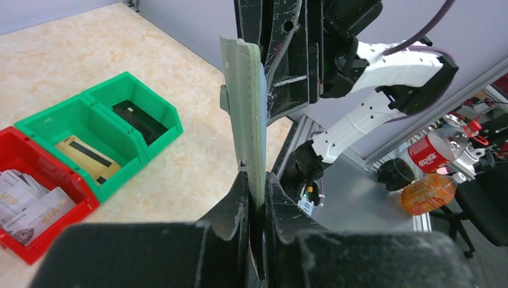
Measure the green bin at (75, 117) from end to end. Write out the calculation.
Actual size ≈ 18.4 cm
Opposite edges: (51, 107), (130, 178)
Size in pixels = √((130 - 51)² + (178 - 107)²) = 106 px
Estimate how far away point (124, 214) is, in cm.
48.5
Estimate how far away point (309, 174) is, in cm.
63.8
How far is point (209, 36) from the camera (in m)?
0.893
